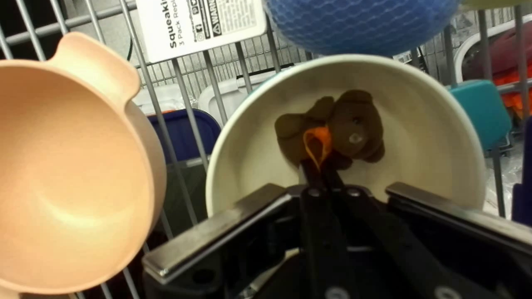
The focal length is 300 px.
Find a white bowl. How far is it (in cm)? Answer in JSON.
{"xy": [433, 160], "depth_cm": 15.8}
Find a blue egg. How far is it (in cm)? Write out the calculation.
Pixel: (379, 27)
Endpoints: (274, 28), (443, 28)
Apparent size = 443 - 274 = 169 px
Physical size: about 7.5 cm
Depth = focal length * physical size / apparent size = 300 * 7.5 / 169 = 13.3 cm
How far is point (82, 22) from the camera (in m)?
0.189
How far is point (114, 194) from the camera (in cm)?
20.0
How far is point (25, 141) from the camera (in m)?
0.187
